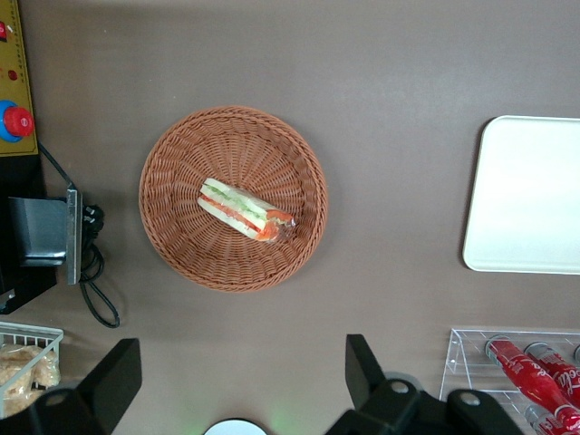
range to the sandwich at (243,210): 0.494 m
depth reading for the tray at (530,195): 0.592 m
depth to the surface at (36,377): 0.622 m
camera-to-surface at (291,328) distance: 0.658 m
camera-nearest of the surface at (246,209) and the surface at (544,275): The surface at (246,209)
